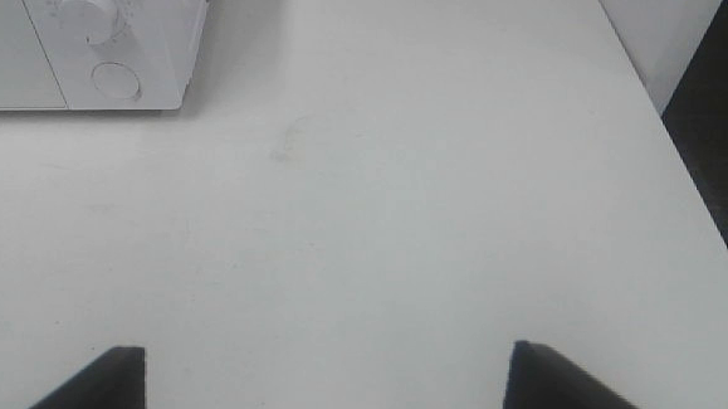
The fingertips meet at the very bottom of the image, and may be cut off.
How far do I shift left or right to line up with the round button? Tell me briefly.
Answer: 155 millimeters left, more or less.
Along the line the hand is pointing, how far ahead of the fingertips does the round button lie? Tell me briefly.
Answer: Around 403 millimeters to go.
